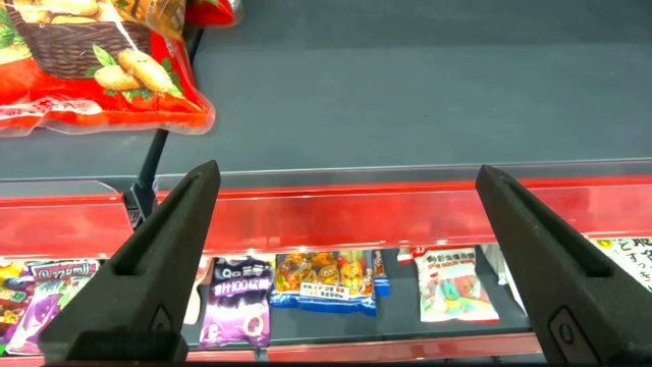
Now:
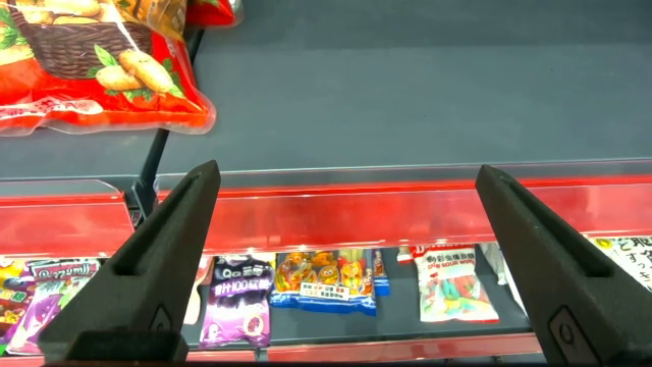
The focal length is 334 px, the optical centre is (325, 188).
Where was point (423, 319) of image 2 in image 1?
[423, 319]
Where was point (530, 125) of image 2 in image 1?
[531, 126]
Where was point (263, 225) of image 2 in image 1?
[263, 226]
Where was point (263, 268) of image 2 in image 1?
[263, 268]
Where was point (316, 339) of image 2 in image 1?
[316, 339]
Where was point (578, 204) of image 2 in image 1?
[579, 204]
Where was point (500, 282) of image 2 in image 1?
[501, 282]
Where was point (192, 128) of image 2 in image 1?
[191, 129]
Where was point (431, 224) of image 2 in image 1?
[431, 225]
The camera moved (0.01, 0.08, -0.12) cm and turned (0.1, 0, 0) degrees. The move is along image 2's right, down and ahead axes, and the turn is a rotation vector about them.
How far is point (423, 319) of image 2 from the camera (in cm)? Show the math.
Same point in image 1: (423, 319)
Lens distortion: small
Corrected for the turn = (423, 319) rotated by (-0.1, 0, 0) degrees = (423, 320)
Disparity in y = 320 − 319 = 1 px, too small to triangulate
Depth by eye ≈ 52.0 cm
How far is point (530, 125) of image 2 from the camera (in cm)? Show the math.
Same point in image 1: (531, 126)
Lens distortion: small
Corrected for the turn = (531, 126) rotated by (-0.1, 0, 0) degrees = (531, 127)
Disparity in y = 127 − 125 = 2 px, too small to triangulate
Depth by eye ≈ 20.7 cm
